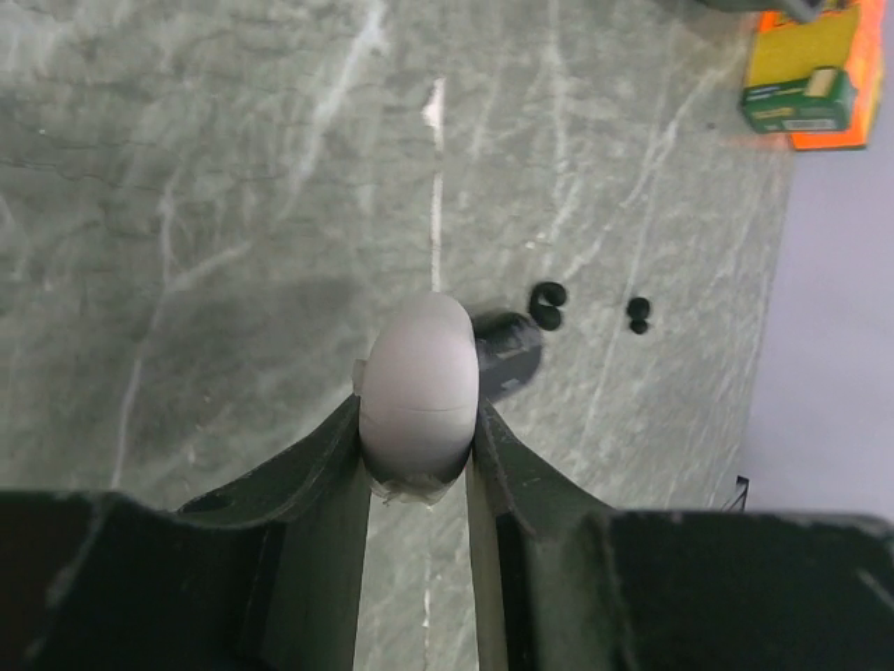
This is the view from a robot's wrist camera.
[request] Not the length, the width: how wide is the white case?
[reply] about 0.9 inches
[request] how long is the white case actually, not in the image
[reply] about 1.8 inches
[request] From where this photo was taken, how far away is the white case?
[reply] about 4.1 inches
